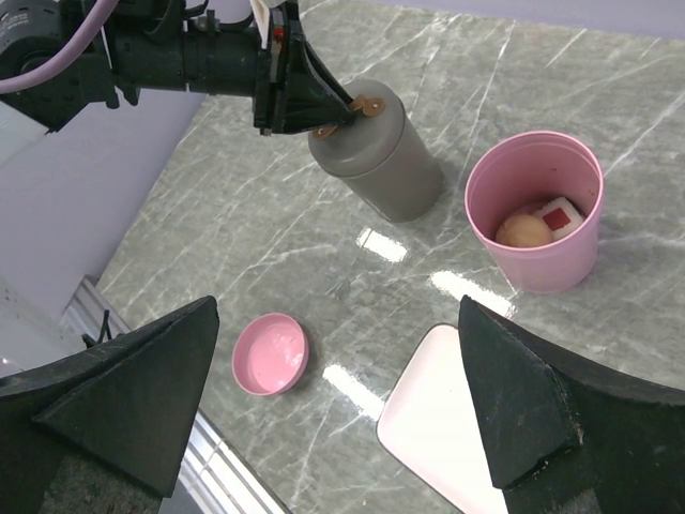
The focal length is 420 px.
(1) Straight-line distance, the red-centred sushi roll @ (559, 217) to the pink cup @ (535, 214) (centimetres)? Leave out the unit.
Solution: 2.3
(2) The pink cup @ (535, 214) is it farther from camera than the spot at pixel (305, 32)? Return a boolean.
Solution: false
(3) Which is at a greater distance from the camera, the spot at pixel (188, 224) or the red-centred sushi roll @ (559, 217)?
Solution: spot at pixel (188, 224)
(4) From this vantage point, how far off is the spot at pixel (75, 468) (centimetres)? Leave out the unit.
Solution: 7.5
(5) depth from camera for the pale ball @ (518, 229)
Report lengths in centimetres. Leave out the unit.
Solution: 43.4
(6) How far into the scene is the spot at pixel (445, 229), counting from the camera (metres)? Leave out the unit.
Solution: 0.529
